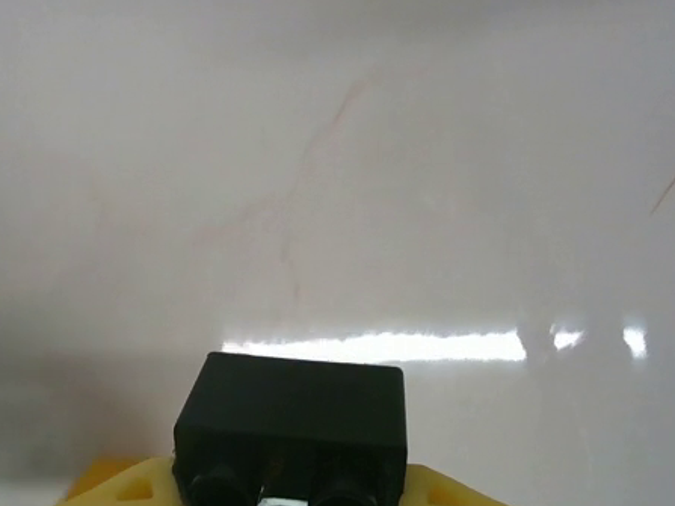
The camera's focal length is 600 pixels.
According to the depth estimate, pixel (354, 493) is 0.073 metres from the camera.
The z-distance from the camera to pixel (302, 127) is 0.207 metres.
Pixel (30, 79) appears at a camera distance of 0.216 metres.
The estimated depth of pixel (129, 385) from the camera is 0.254 metres.
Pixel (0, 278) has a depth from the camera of 0.246 metres.
